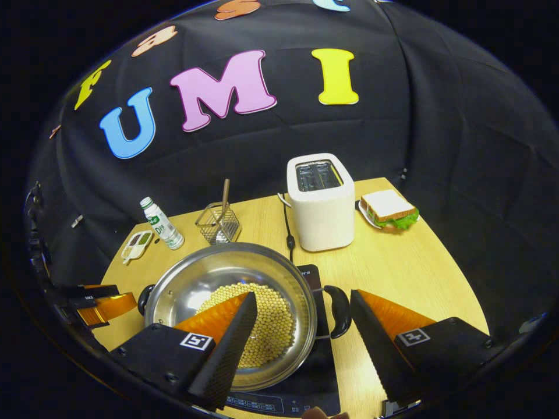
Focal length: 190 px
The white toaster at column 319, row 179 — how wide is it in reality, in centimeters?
11.3 centimeters
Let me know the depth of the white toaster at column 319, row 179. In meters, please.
0.379 meters
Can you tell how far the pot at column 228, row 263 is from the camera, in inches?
12.0 inches
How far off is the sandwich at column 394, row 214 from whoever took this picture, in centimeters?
38.7 centimeters
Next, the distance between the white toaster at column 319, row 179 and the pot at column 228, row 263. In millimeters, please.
257 millimeters
